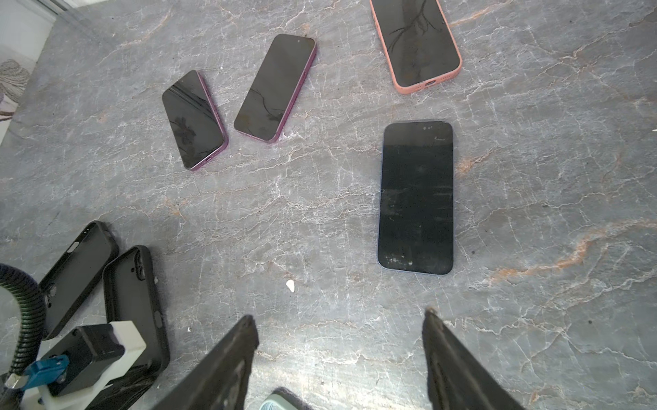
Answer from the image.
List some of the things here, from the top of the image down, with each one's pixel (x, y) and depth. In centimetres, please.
smartphone with pink case: [421, 52]; 26.7 cm
purple smartphone: [262, 115]; 30.7 cm
purple smartphone: [199, 133]; 32.8 cm
black smartphone: [416, 233]; 22.6 cm
black phone case: [73, 278]; 33.4 cm

